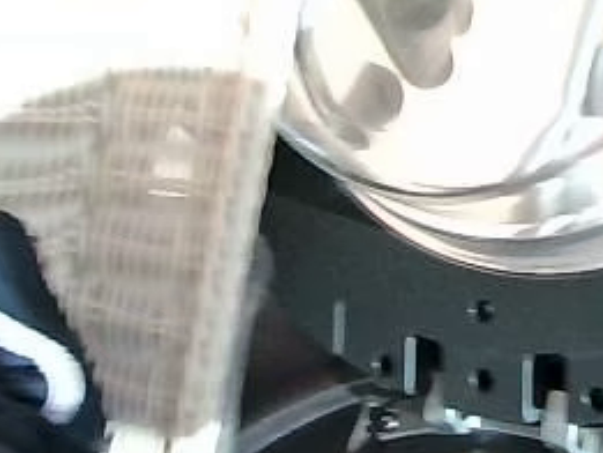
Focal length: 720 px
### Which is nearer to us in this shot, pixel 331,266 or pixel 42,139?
Pixel 42,139 is nearer.

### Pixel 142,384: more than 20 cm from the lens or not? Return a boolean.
true

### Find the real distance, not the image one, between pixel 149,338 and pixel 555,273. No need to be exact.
It's about 18 cm.

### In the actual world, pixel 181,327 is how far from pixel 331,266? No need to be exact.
Somewhere around 11 cm.

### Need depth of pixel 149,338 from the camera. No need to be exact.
It's roughly 34 cm from the lens.

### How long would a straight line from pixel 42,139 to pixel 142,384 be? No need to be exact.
11 cm

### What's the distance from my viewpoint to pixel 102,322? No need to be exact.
That's 34 cm.

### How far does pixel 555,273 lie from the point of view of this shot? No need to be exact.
Its depth is about 34 cm.

